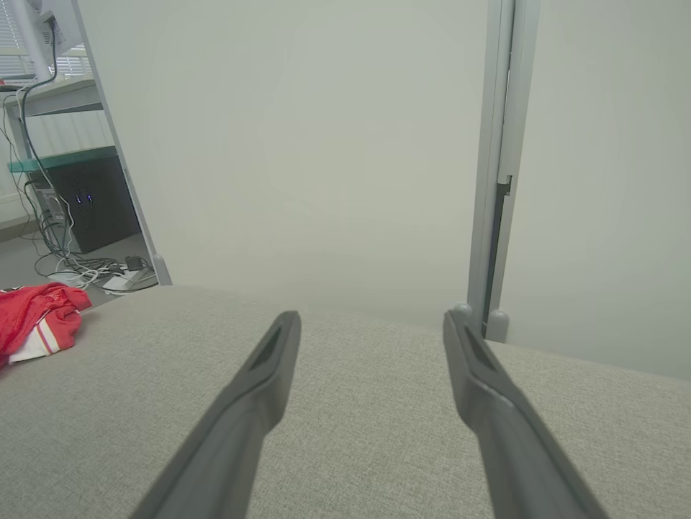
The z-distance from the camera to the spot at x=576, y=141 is 21 in.
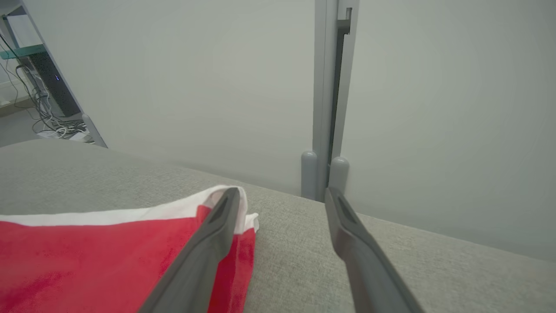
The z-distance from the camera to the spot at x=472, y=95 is 12 in.
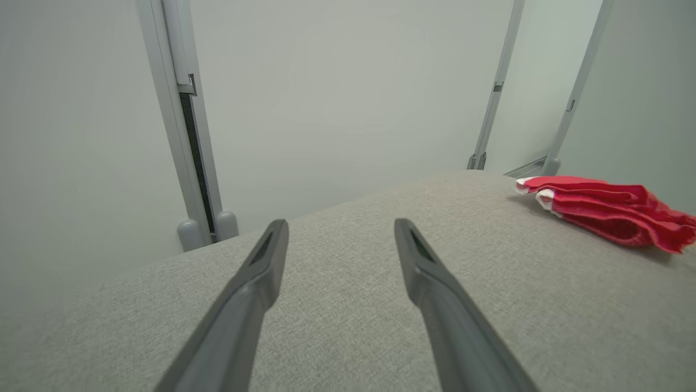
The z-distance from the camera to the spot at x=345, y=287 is 8 in.
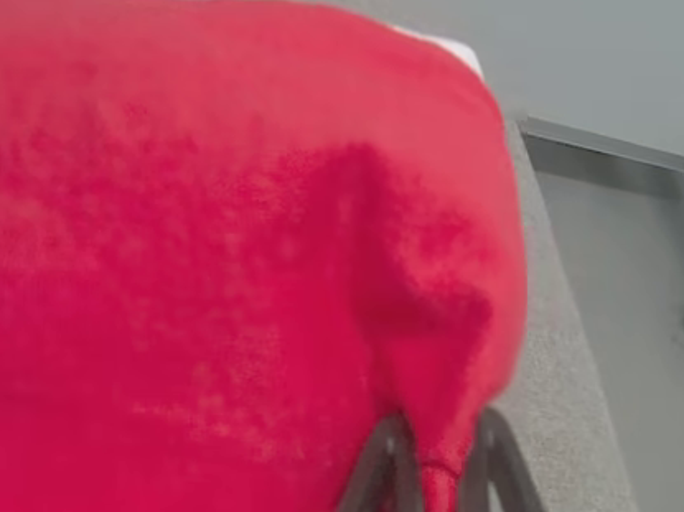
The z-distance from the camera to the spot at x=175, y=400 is 4 in.
